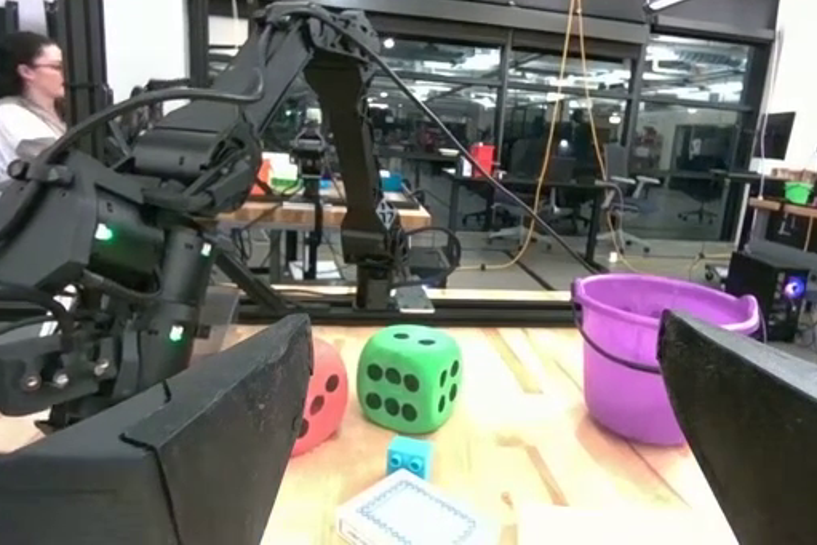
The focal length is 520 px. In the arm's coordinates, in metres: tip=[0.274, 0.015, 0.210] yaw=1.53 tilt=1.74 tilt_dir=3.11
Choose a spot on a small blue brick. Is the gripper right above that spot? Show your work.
Small blue brick: pixel (408, 456)
Spot straight below the gripper: below the image
Gap right in the image: about -0.034 m
Gap up in the image: about 0.255 m
Image right, in the arm's axes = (cos(yaw), sin(yaw)) = (cos(1.53), sin(1.53)) = (0.041, 0.999)
Image up, in the arm's axes = (-sin(yaw), cos(yaw)) = (-0.999, 0.041)
Move = gap right * image right + gap up * image up = -0.034 * (0.041, 0.999) + 0.255 * (-0.999, 0.041) = (-0.256, -0.024) m
Target = tip + move = (0.274, 0.015) + (-0.256, -0.024) = (0.018, -0.009) m
Length of the move = sqrt((-0.256)^2 + (-0.024)^2) = 0.257 m
Lined up (within 0.02 m)? 0.257 >= 0.02, so no
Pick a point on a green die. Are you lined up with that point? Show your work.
Green die: pixel (408, 368)
Spot straight below the gripper: below the image
Gap right in the image: about -0.041 m
Gap up in the image: about 0.331 m
Image right, in the arm's axes = (cos(yaw), sin(yaw)) = (cos(1.53), sin(1.53)) = (0.041, 0.999)
Image up, in the arm's axes = (-sin(yaw), cos(yaw)) = (-0.999, 0.041)
Move = gap right * image right + gap up * image up = -0.041 * (0.041, 0.999) + 0.331 * (-0.999, 0.041) = (-0.332, -0.027) m
Target = tip + move = (0.274, 0.015) + (-0.332, -0.027) = (-0.058, -0.012) m
Length of the move = sqrt((-0.332)^2 + (-0.027)^2) = 0.333 m
Lined up (within 0.02 m)? 0.333 >= 0.02, so no
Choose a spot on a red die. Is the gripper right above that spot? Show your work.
Red die: pixel (326, 387)
Spot straight below the gripper: below the image
Gap right in the image: about -0.109 m
Gap up in the image: about 0.310 m
Image right, in the arm's axes = (cos(yaw), sin(yaw)) = (cos(1.53), sin(1.53)) = (0.041, 0.999)
Image up, in the arm's axes = (-sin(yaw), cos(yaw)) = (-0.999, 0.041)
Move = gap right * image right + gap up * image up = -0.109 * (0.041, 0.999) + 0.310 * (-0.999, 0.041) = (-0.314, -0.096) m
Target = tip + move = (0.274, 0.015) + (-0.314, -0.096) = (-0.040, -0.081) m
Length of the move = sqrt((-0.314)^2 + (-0.096)^2) = 0.328 m
Lined up (within 0.02 m)? 0.328 >= 0.02, so no
